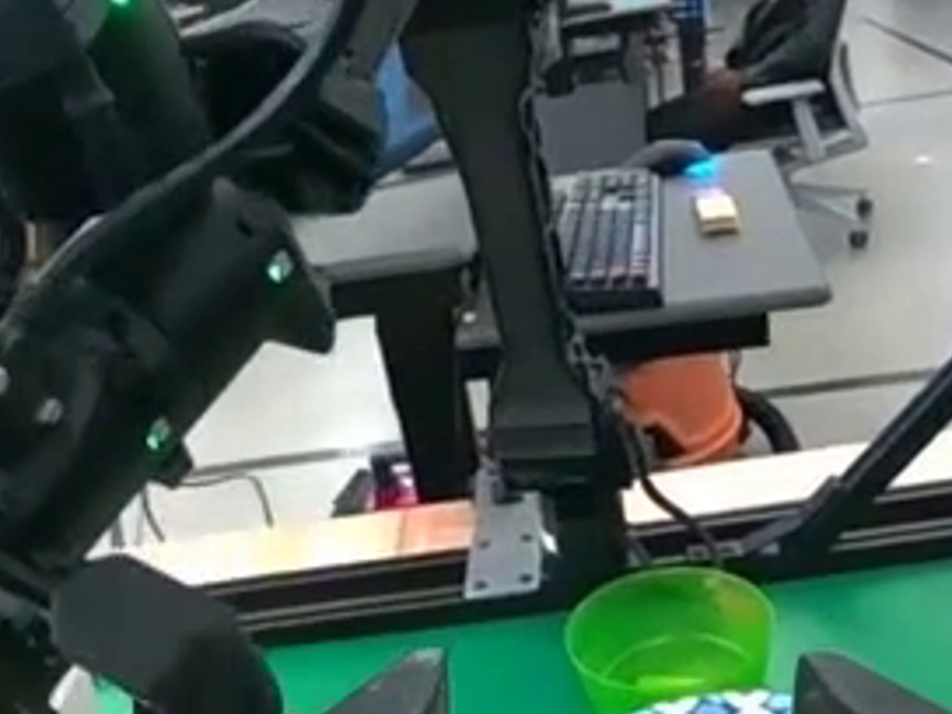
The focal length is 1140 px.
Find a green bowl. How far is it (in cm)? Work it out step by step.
Location: (670, 631)
Endpoints: (573, 660), (770, 612)
Span in the image = sqrt((770 - 573)^2 + (660 - 612)^2) = 203 px
True span: about 11.4 cm
Depth = focal length * true span / span in the image = 1140 * 11.4 / 203 = 64.0 cm
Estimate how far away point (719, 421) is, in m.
2.03
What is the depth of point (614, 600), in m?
0.66
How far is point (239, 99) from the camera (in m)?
0.33
